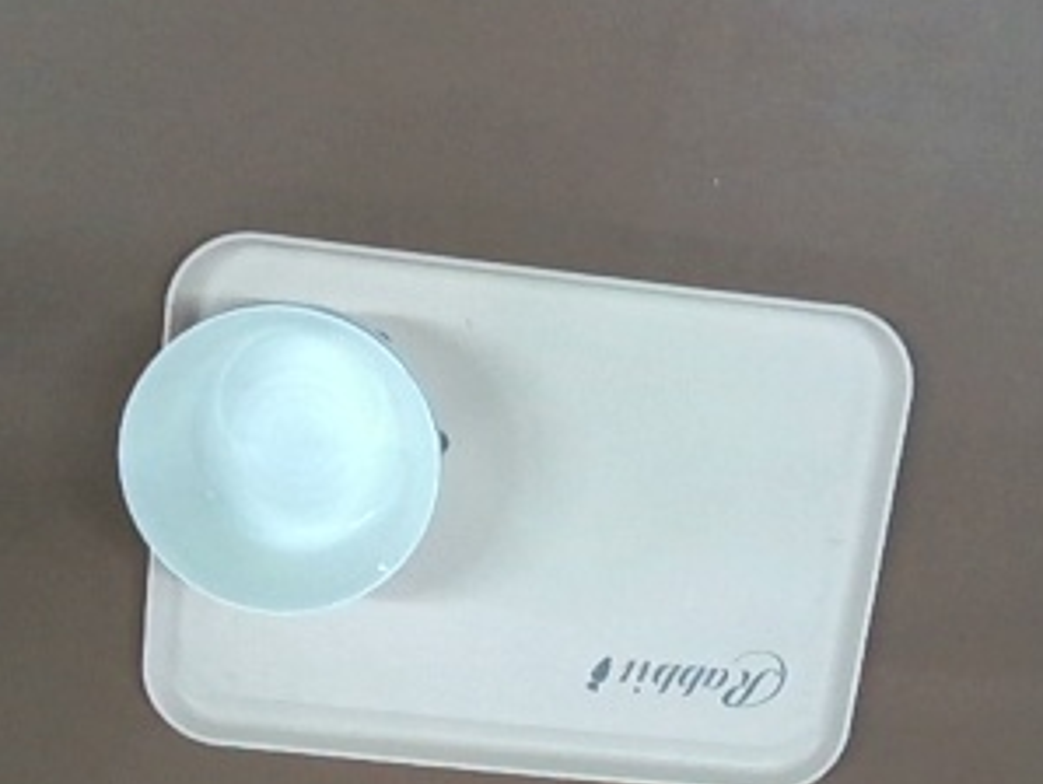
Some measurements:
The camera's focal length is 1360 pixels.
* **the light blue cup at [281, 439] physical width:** 11.9 cm
